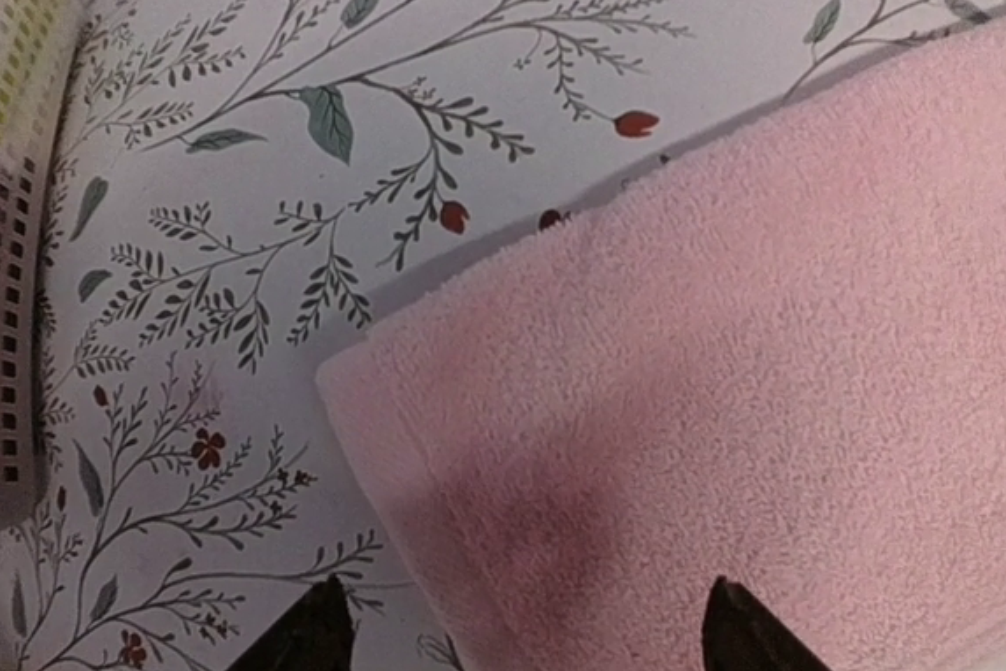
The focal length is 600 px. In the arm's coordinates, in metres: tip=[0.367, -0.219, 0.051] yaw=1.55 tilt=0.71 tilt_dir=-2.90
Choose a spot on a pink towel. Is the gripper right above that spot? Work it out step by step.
Pink towel: pixel (794, 371)
Going straight down, the gripper lands at: (567, 568)
Error right in the picture ≈ 0.056 m
Error up in the picture ≈ 0.046 m
Picture right, in the arm's axes = (cos(yaw), sin(yaw)) = (cos(1.55), sin(1.55)) = (0.021, 1.000)
Picture up, in the arm's axes = (-sin(yaw), cos(yaw)) = (-1.000, 0.021)
Move = error right × picture right + error up × picture up = 0.056 × (0.021, 1.000) + 0.046 × (-1.000, 0.021) = (-0.045, 0.057) m
Goal = tip + move = (0.367, -0.219) + (-0.045, 0.057) = (0.322, -0.162) m
Distance to move = √((-0.045)² + 0.057²) = 0.073 m
Lined up (within 0.02 m)? 0.073 ≥ 0.02, so no
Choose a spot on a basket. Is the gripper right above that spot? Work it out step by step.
Basket: pixel (16, 148)
Going straight down, the gripper lands at: (567, 568)
Error right in the picture ≈ -0.233 m
Error up in the picture ≈ 0.144 m
Picture right, in the arm's axes = (cos(yaw), sin(yaw)) = (cos(1.55), sin(1.55)) = (0.021, 1.000)
Picture up, in the arm's axes = (-sin(yaw), cos(yaw)) = (-1.000, 0.021)
Move = error right × picture right + error up × picture up = -0.233 × (0.021, 1.000) + 0.144 × (-1.000, 0.021) = (-0.149, -0.230) m
Goal = tip + move = (0.367, -0.219) + (-0.149, -0.230) = (0.218, -0.449) m
Distance to move = √((-0.149)² + (-0.230)²) = 0.274 m
Lined up (within 0.02 m)? 0.274 ≥ 0.02, so no
